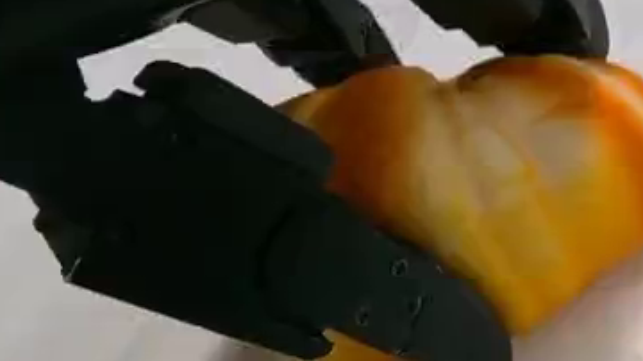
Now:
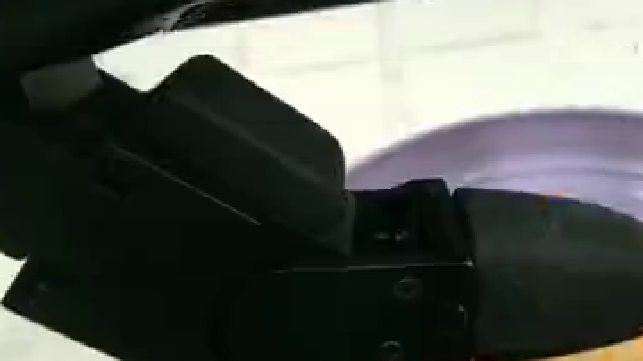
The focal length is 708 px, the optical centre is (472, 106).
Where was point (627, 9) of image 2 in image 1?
out of view
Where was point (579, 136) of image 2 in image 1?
out of view
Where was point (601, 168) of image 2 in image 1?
out of view
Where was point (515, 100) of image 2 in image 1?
out of view
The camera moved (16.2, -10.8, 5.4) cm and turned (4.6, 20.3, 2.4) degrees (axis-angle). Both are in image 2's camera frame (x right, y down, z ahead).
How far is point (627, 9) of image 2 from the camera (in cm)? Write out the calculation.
Match in image 1: out of view, so can't triangulate
Depth ≈ 43.0 cm
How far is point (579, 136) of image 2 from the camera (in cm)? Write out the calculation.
Match in image 1: out of view, so can't triangulate
Depth ≈ 27.5 cm
